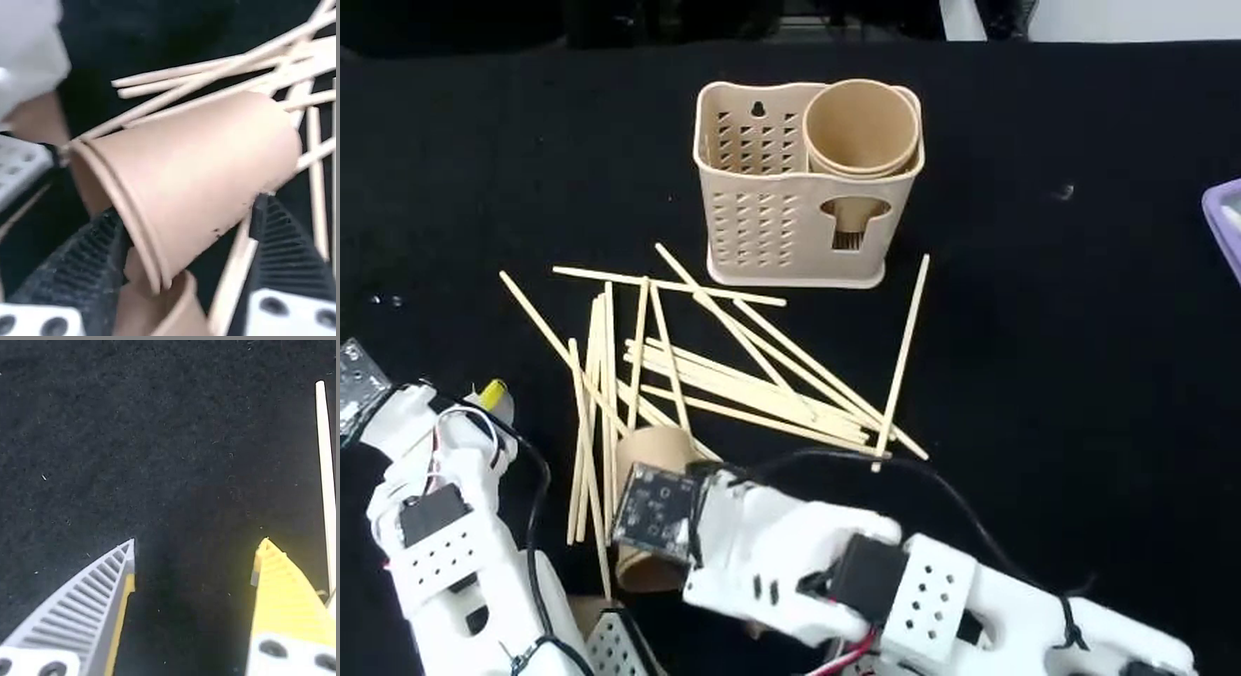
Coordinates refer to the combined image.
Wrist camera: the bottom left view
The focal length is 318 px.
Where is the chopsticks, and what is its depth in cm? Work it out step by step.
Position in the image: (327, 479)
Opposite edges: (320, 380), (335, 588)
Size in pixels = √((335 - 320)² + (588 - 380)²) = 209 px
Physical size ≈ 11.8 cm
Distance from the camera = focal length · physical size / size in pixels = 318 · 11.8 / 209 = 18.0 cm
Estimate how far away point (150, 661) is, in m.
0.142
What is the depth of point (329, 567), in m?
0.166
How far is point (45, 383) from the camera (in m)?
0.157
